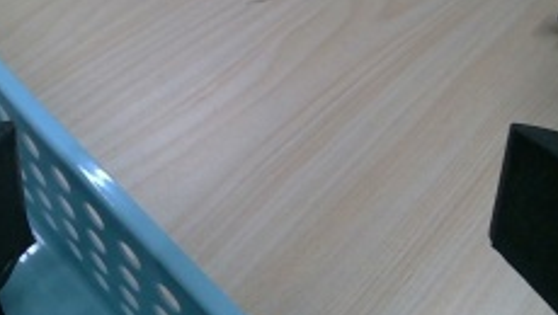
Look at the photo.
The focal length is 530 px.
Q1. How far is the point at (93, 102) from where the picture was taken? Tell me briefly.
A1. Estimated at 9.5 inches.

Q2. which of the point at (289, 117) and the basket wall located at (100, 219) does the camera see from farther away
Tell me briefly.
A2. The more distant is the point at (289, 117).

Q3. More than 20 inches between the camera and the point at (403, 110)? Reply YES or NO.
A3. NO.

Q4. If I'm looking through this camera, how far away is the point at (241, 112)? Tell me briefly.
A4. I'd say 10.0 inches.

